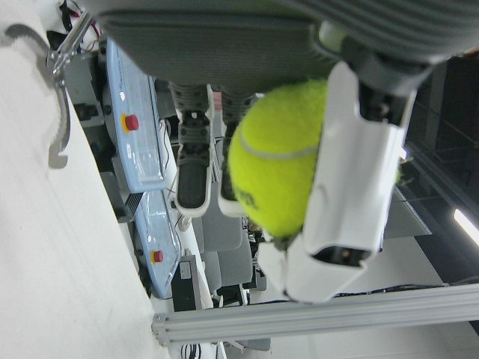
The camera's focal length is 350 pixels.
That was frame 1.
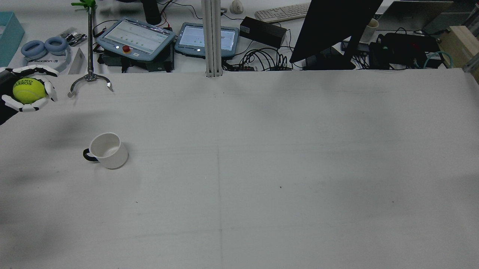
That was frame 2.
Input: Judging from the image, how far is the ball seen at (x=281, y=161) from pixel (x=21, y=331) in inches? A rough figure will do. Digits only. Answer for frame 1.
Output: 14
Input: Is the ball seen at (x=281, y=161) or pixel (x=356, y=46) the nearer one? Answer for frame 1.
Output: pixel (x=356, y=46)
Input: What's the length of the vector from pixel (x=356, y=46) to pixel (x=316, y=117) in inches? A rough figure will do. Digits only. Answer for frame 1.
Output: 1
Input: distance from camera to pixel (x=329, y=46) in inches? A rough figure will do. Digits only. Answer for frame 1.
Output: 3
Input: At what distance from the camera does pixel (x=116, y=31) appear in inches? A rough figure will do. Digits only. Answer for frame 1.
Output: 3
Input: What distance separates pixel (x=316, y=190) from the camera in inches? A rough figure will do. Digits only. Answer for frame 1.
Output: 3
